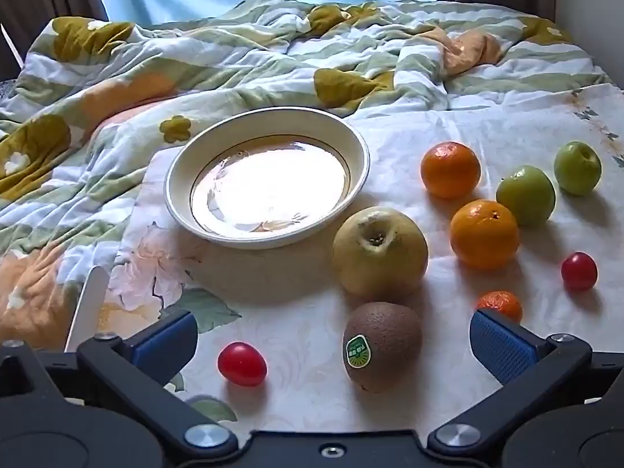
Grasp planning: width of the kiwi at pixel (381,341)? -> 0.048 m
Give me the depth of the kiwi at pixel (381,341). -> 0.249 m
